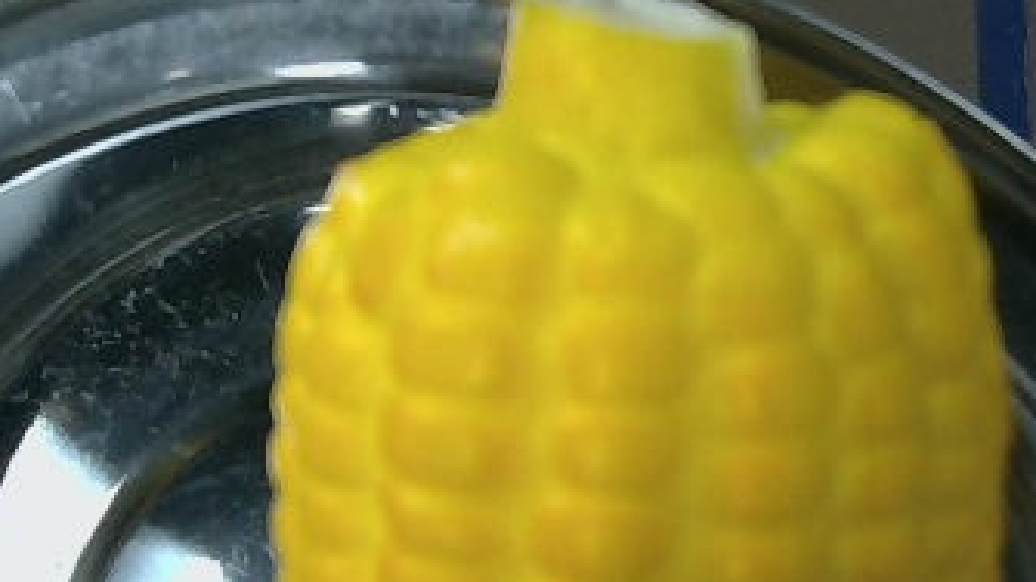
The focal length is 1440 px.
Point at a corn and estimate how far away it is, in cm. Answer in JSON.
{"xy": [641, 441], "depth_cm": 10.3}
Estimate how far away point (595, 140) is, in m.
0.111
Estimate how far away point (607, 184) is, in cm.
10.9
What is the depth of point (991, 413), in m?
0.116
